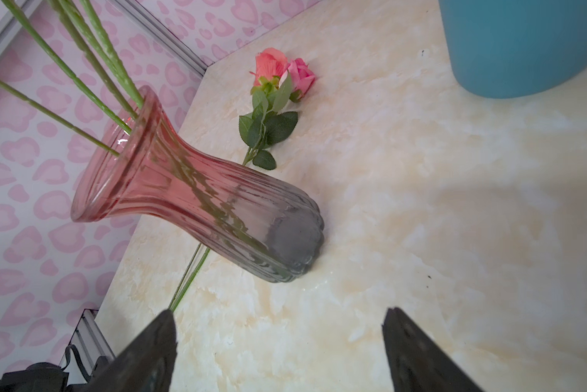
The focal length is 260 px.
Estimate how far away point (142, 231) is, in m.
0.64
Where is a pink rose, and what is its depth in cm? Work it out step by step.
Position in the image: (303, 75)
Edges: (289, 64), (309, 88)
Apparent size = sqrt((309 - 289)^2 + (88 - 64)^2) = 31 px
Real size: about 4.6 cm
Distance = focal length * real size / apparent size = 260 * 4.6 / 31 = 38.6 cm
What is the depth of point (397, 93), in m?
0.31
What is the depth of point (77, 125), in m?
0.66
